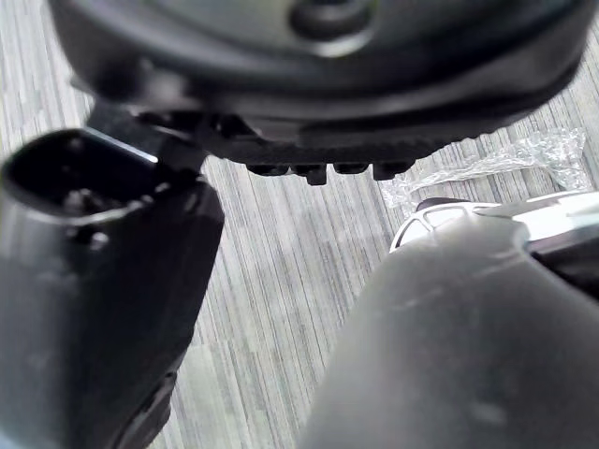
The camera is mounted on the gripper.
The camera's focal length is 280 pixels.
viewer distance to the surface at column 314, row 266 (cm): 57
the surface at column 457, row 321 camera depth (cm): 8
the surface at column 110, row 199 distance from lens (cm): 5
